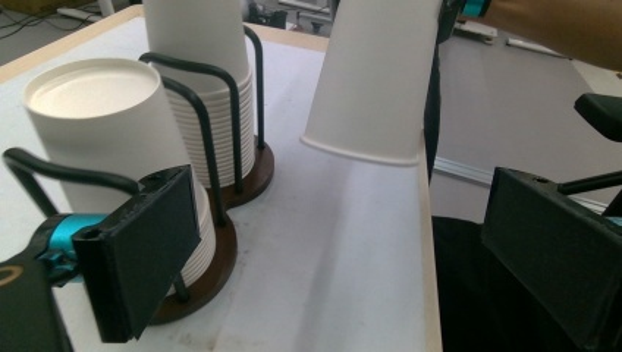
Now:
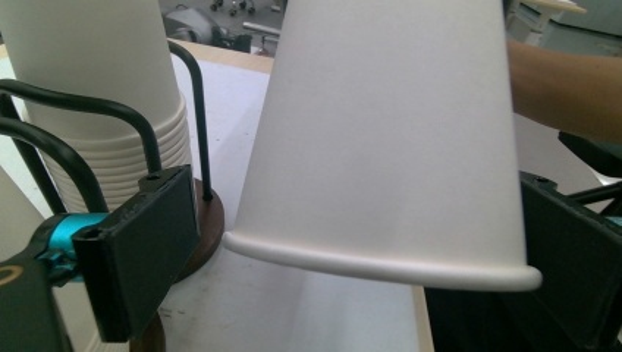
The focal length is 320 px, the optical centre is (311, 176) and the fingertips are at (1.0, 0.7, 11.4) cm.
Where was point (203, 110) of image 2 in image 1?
[262, 77]
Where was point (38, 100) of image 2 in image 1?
[168, 65]
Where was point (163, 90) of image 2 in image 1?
[240, 59]
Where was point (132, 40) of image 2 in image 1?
[224, 25]
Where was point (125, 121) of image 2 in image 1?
[221, 78]
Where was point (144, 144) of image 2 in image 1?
[231, 96]
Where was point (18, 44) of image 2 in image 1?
[152, 23]
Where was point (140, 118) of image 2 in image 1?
[228, 76]
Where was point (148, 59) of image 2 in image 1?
[232, 37]
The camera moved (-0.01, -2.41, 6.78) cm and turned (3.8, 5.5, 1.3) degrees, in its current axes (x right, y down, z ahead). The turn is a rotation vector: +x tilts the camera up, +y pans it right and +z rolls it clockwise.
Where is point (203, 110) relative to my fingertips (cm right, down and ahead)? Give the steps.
Same point in image 1: (262, 77)
Lens distortion: small
With the camera's turn undone = (262, 77) rotated by (-3.8, -5.5, -1.3) degrees = (229, 100)
Shift in x = 229 − 203 = 26 px
Pixels from centre = 229 − 311 = -82 px
Depth = (focal length × move right − pixels from centre × move ahead) / shift = (320 × (-0.01) − (-82) × 6.78) / 26 = (-3.2 − (-555.96)) / 26 = 552.76 / 26 = 21.3 cm
Right of the camera = (x − centre x) × depth / focal length = (203 − 311) × 21.3 / 320 = -7.2 cm
Down from the camera = (y − centre y) × depth / focal length = (110 − 176) × 21.3 / 320 = -4.4 cm
From the fingertips = (right, down, depth) − fingertips = (-7.2, -4.4, 21.3) − (1.0, 0.7, 11.4) = (-8.2, -5.1, 9.9) cm
Is that point where the fingertips would close? no
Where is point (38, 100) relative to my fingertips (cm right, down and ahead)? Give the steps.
Same point in image 1: (168, 65)
Lens distortion: small
With the camera's turn undone = (168, 65) rotated by (-3.8, -5.5, -1.3) degrees = (130, 87)
Shift in x = 130 − 38 = 92 px
Pixels from centre = 130 − 311 = -181 px
Depth = (focal length × move right − pixels from centre × move ahead) / shift = (320 × (-0.01) − (-181) × 6.78) / 92 = (-3.2 − (-1227.18)) / 92 = 1223.98 / 92 = 13.3 cm
Right of the camera ≈ -11.5 cm
Down from the camera ≈ -3.2 cm
From the fingertips = (right, down, depth) − fingertips = (-11.5, -3.2, 13.3) − (1.0, 0.7, 11.4) = (-12.5, -3.9, 1.9) cm
Is that point where the fingertips would close? no
